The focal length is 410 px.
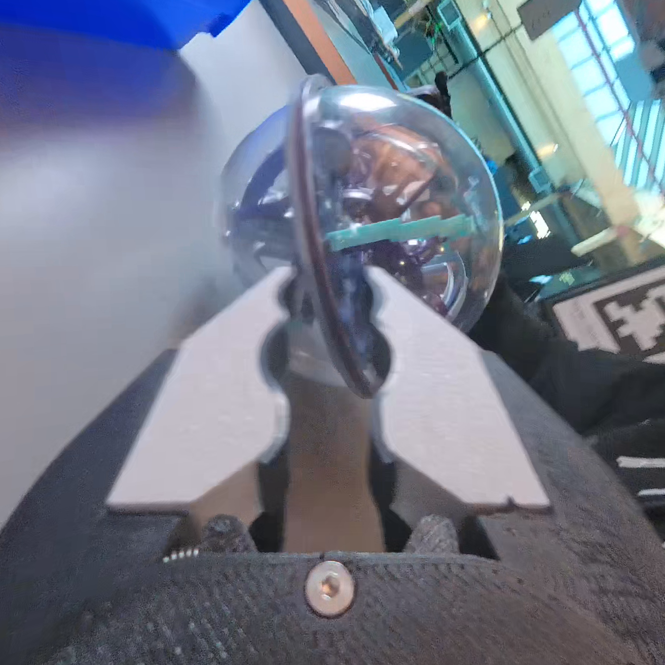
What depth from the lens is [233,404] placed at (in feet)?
0.268

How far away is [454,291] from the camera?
0.171 m

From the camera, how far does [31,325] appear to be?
0.149m

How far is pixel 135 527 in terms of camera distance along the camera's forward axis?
0.204 feet

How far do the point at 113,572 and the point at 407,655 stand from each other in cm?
3.9

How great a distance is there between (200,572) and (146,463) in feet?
0.079

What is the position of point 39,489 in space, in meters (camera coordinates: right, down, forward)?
(-0.047, 0.025, 0.066)

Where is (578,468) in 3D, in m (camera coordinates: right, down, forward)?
(0.042, 0.023, 0.071)

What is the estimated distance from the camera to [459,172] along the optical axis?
17.1 cm

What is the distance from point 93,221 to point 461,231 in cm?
16.9

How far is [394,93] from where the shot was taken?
172 mm

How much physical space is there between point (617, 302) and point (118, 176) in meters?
0.926

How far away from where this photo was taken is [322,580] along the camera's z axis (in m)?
0.054

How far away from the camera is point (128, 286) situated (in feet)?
0.627

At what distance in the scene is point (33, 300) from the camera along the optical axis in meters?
0.153

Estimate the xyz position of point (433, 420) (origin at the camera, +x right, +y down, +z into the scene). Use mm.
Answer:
(19, 16, 79)
